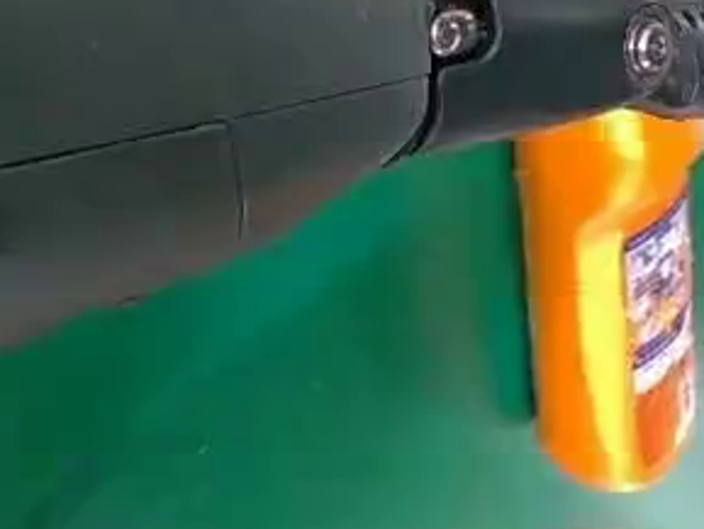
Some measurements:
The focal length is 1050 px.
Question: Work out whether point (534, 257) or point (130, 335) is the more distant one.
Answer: point (534, 257)

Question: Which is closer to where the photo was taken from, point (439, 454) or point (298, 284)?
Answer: point (298, 284)

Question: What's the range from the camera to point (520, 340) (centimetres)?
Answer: around 53.2 centimetres

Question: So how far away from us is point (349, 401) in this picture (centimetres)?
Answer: around 42.9 centimetres

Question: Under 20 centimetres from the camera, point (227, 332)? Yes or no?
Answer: no

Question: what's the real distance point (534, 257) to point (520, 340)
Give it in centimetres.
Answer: around 7.9 centimetres

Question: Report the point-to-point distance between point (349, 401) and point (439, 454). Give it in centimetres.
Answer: around 9.9 centimetres

